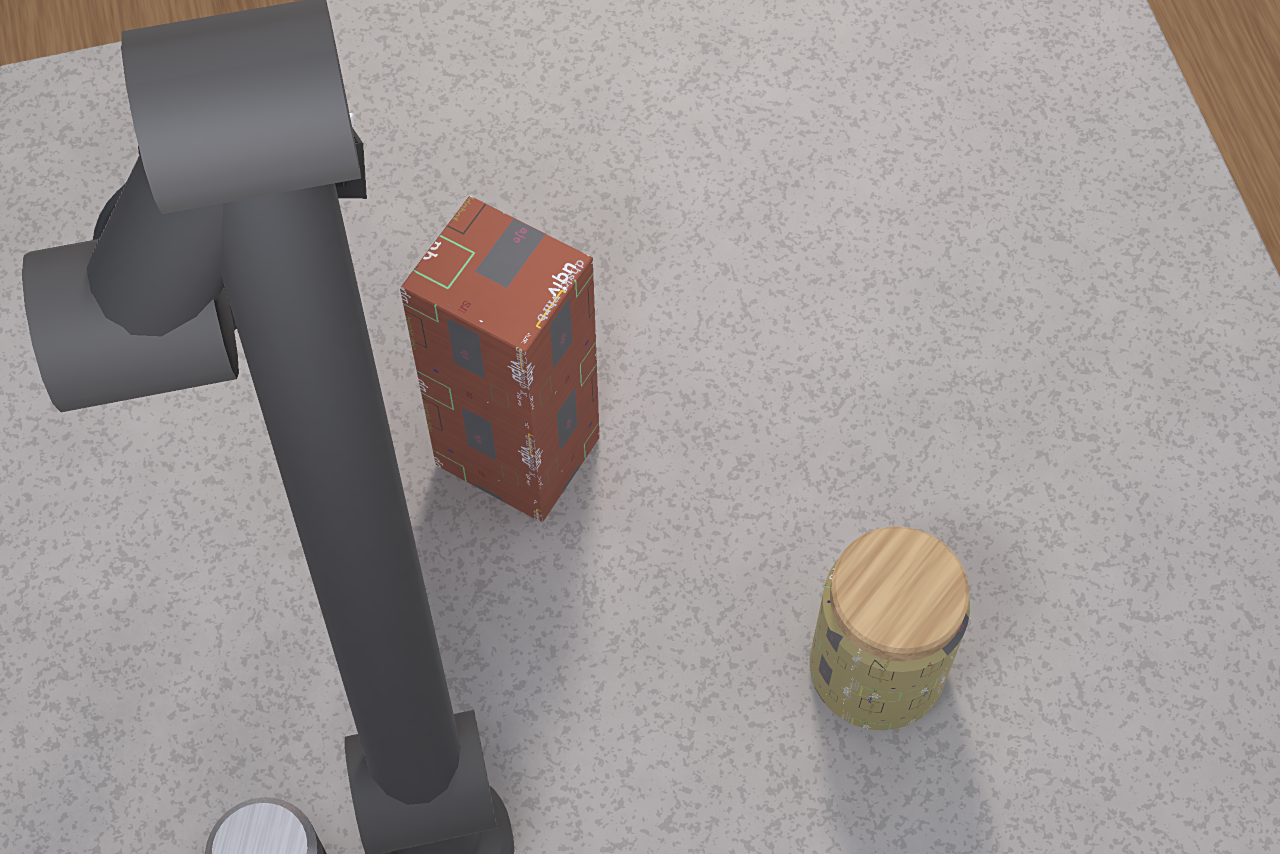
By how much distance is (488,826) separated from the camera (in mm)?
958

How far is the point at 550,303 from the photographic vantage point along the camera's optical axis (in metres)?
1.005

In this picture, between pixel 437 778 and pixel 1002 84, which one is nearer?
pixel 437 778

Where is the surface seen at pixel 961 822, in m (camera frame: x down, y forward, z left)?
(0.215, 1.089, -0.175)

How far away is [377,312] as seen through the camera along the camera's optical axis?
1237 mm

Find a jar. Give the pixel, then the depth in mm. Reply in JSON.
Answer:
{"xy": [889, 627], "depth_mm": 1016}

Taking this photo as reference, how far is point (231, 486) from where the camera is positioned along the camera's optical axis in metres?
1.182

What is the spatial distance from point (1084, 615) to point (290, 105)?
678 millimetres

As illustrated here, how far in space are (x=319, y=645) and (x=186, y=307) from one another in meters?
0.480

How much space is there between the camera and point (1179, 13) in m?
2.467

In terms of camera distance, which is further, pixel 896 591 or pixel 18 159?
pixel 18 159

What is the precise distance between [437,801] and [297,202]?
15.28 inches

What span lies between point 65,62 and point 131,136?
78 millimetres

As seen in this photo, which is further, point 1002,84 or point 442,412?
point 1002,84

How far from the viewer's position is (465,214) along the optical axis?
1.029 metres

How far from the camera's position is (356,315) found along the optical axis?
703mm

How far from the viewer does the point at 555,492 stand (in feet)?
3.822

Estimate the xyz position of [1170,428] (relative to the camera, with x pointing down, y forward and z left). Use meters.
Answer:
(0.001, 1.200, -0.318)
